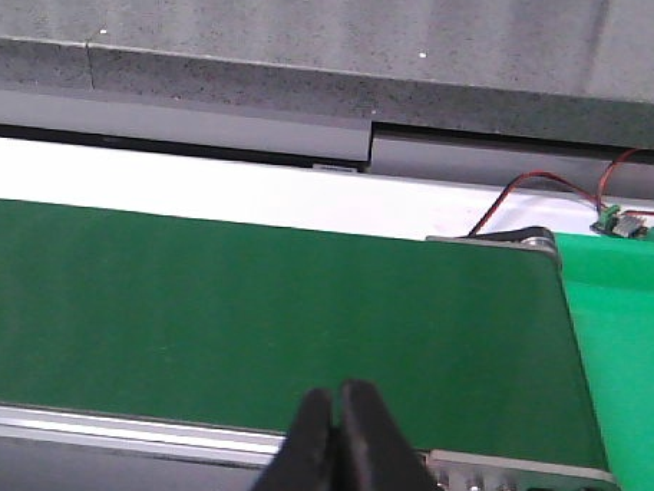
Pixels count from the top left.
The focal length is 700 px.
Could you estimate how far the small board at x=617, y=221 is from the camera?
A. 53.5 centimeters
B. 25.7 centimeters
A.
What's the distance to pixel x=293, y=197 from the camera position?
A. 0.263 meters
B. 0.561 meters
B.
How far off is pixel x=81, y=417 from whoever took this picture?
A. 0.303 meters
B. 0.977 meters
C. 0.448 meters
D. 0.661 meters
A.
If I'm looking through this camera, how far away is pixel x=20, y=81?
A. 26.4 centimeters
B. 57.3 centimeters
B.
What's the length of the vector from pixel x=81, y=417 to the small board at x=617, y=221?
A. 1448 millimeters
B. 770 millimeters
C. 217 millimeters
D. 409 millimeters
D.
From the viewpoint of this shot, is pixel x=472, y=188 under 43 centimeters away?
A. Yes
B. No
B.
